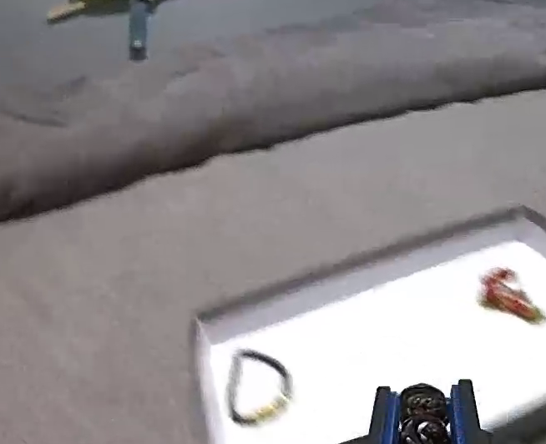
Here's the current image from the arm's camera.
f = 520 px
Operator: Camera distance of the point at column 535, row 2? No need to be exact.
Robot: approximately 2.27 m
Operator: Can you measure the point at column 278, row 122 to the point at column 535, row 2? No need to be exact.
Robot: approximately 2.22 m
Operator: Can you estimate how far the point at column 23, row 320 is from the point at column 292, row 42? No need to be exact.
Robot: approximately 0.81 m
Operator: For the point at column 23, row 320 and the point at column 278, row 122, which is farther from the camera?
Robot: the point at column 278, row 122
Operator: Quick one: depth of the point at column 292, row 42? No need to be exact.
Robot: approximately 1.08 m
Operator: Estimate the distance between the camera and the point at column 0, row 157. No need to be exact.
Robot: approximately 0.80 m
